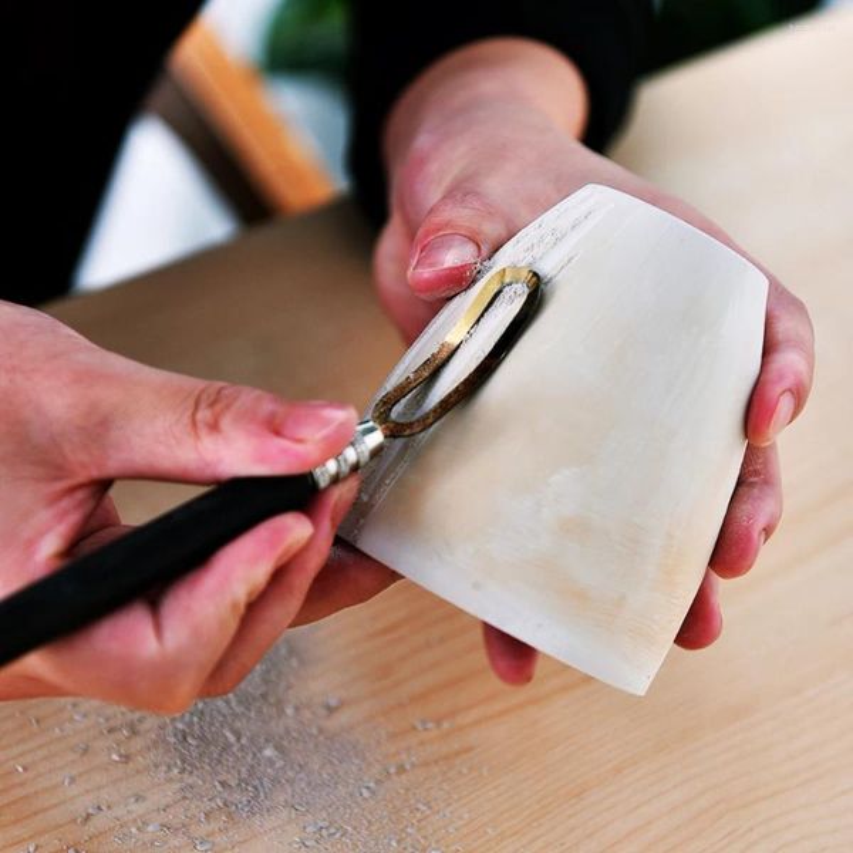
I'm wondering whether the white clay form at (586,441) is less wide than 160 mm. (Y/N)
Y.

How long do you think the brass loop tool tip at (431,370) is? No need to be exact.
The overall length of the brass loop tool tip at (431,370) works out to 64 mm.

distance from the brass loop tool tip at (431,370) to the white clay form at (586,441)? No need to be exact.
The segment joining the brass loop tool tip at (431,370) and the white clay form at (586,441) has a length of 38 mm.

